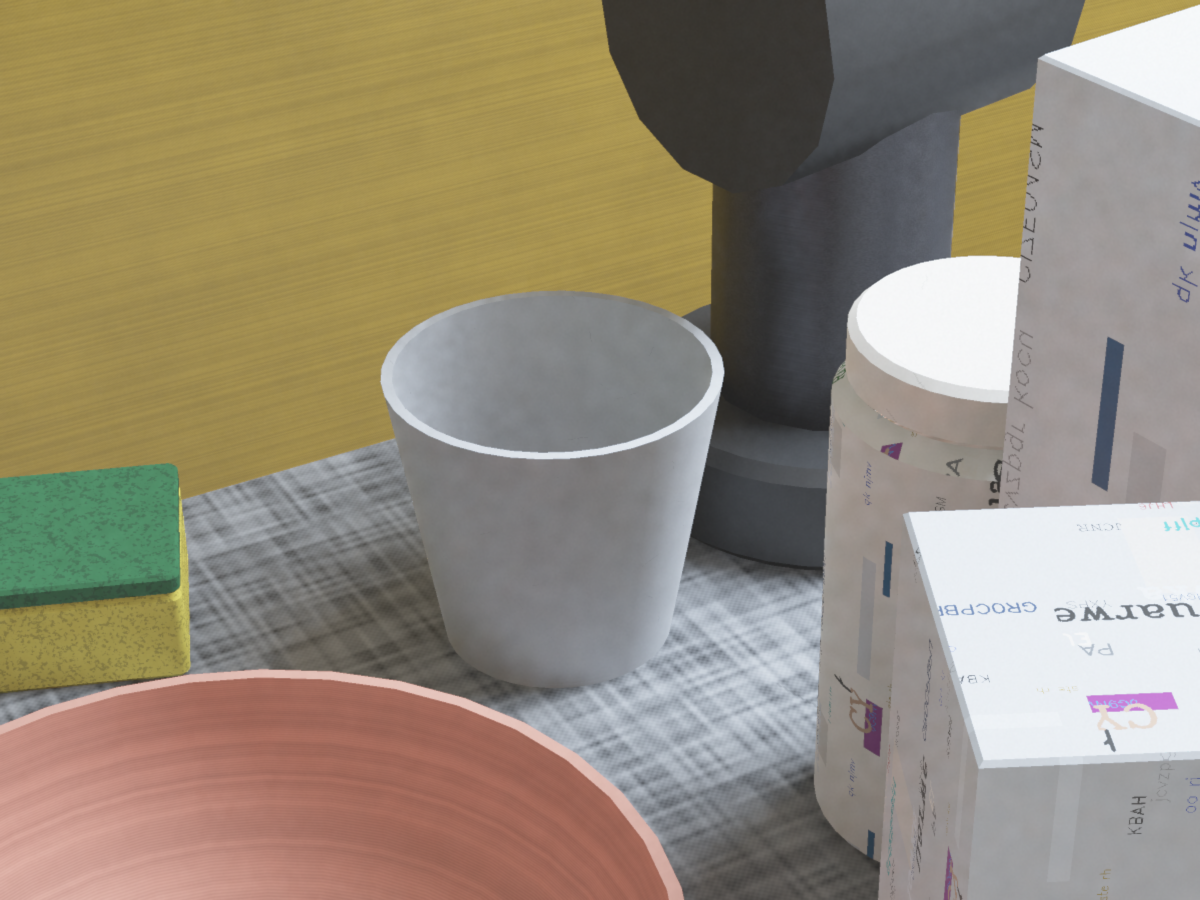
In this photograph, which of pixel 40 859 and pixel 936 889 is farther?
pixel 40 859

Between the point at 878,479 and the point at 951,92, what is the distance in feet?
0.532

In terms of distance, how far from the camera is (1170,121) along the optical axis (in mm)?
427

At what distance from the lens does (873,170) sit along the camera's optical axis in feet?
2.200

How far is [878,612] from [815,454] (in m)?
0.148

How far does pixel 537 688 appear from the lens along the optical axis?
0.665 metres

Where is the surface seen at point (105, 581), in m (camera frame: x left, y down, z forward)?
(0.133, 0.035, 0.651)

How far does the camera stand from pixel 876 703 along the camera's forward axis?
57.1 centimetres

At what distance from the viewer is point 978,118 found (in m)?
1.151

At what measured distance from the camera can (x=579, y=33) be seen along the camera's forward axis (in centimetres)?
101.7

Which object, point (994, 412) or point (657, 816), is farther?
point (657, 816)

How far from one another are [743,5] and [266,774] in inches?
9.30

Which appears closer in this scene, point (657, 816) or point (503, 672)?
point (657, 816)

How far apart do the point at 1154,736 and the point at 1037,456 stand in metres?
0.151

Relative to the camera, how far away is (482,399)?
69.2 centimetres

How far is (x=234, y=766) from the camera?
22.14 inches

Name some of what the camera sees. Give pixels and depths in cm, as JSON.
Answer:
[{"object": "cup", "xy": [558, 523], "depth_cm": 62.6}]

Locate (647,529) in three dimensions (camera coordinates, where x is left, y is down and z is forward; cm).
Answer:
(-1.3, 2.1, 63.8)
